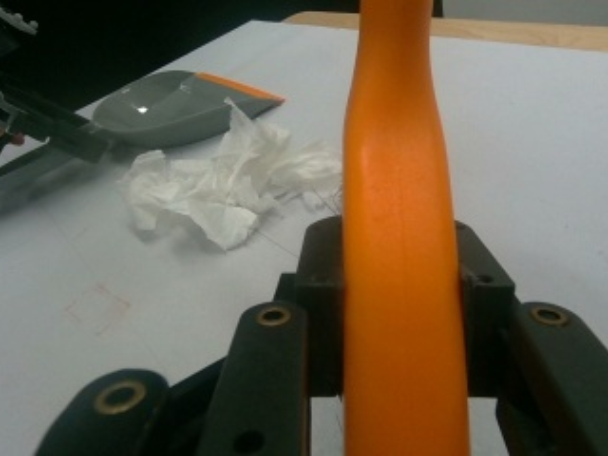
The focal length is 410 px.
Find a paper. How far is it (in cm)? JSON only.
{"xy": [223, 187], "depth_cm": 28.1}
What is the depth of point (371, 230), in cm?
8.0
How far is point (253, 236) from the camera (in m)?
0.273
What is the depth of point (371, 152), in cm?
8.6
